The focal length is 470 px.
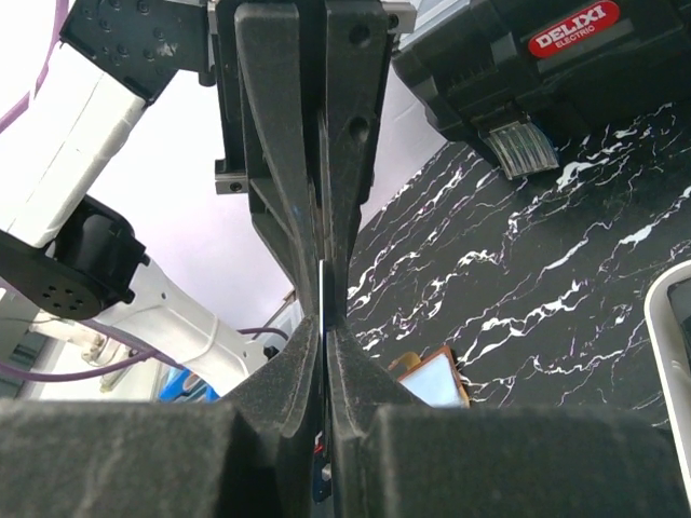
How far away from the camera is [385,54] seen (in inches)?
7.38

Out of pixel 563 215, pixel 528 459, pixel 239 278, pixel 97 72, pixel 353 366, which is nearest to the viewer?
pixel 528 459

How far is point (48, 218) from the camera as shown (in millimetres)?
343

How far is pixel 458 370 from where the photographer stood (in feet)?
1.673

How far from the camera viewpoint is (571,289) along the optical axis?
45.7 cm

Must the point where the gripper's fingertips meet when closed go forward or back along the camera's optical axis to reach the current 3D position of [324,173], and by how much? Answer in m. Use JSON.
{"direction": "forward", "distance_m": 0.031}

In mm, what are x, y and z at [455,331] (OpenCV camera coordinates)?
(125, 84, 543)

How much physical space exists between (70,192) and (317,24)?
25.3 cm

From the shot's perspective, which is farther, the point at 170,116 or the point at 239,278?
the point at 239,278

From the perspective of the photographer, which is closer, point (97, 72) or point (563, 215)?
point (97, 72)

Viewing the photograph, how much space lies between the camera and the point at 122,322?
1.427ft

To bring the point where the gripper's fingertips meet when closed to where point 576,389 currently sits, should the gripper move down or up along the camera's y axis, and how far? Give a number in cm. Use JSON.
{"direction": "down", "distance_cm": 9.1}

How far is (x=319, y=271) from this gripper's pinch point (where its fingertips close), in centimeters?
3.0

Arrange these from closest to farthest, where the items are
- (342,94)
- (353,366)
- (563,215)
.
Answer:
(353,366) → (342,94) → (563,215)

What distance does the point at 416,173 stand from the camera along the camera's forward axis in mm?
788

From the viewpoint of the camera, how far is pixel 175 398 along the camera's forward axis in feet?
2.652

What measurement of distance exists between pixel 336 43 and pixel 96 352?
1.490m

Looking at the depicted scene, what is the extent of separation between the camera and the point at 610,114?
51.1cm

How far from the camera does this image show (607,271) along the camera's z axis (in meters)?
0.439

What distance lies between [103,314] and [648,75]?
0.549 m

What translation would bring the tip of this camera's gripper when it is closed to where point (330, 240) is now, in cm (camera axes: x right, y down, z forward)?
(0.2, -2.8, 3.1)

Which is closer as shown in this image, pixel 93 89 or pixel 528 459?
pixel 528 459

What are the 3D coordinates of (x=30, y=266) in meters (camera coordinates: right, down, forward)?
(-0.251, 0.006, 0.361)

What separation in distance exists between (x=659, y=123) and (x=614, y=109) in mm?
43

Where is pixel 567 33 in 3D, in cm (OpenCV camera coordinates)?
(20.2, -20.5, 43.3)

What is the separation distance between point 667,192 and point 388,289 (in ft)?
1.165

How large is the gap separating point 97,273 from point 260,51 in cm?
30.6
